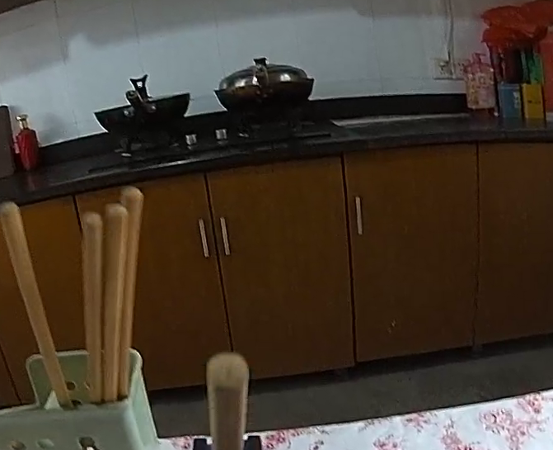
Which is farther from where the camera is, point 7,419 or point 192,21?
point 192,21

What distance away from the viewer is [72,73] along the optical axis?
177.5cm

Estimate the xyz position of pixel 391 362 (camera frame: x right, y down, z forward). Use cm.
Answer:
(39.1, 44.9, 163.0)

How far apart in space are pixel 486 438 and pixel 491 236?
119.3 centimetres

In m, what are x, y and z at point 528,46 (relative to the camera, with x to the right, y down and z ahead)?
(0.951, -0.714, 1.674)

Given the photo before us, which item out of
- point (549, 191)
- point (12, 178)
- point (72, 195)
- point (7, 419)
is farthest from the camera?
point (12, 178)

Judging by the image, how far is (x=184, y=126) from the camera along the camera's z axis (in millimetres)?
1693

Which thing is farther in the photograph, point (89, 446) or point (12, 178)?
point (12, 178)

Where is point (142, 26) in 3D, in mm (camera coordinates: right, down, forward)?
(-476, -766, 1761)

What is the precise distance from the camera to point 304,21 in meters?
1.81

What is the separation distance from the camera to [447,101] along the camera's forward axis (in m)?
1.90

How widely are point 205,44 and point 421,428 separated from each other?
66.01 inches

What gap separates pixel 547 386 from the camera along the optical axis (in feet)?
4.55

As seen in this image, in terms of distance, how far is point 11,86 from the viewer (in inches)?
69.30

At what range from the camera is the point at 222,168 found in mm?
1358

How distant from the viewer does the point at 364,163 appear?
4.541ft

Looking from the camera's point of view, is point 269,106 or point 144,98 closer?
point 144,98

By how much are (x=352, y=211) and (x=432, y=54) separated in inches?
34.77

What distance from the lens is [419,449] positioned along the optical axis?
0.38m

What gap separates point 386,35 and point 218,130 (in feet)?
2.68

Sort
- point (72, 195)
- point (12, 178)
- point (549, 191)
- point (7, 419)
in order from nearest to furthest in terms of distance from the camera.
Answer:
point (7, 419), point (72, 195), point (549, 191), point (12, 178)

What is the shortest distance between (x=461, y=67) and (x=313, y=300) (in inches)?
45.19

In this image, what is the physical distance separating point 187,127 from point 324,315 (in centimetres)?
77.2
